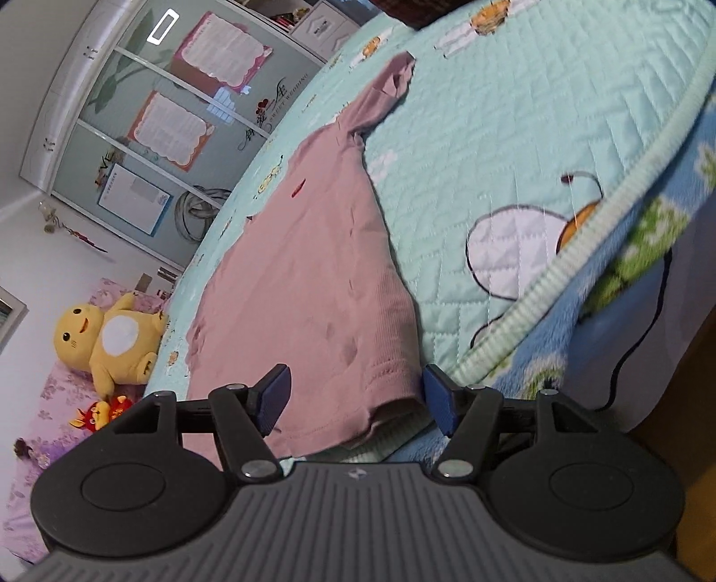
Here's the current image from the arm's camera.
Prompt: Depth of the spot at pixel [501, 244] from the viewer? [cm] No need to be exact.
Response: Somewhere near 16 cm.

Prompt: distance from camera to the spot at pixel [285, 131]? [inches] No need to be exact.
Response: 43 in or so.

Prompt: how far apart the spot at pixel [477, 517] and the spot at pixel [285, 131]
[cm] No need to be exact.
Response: They're about 124 cm apart.

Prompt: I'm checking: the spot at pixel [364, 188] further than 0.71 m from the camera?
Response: No.

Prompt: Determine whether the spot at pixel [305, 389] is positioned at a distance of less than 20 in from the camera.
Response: Yes.

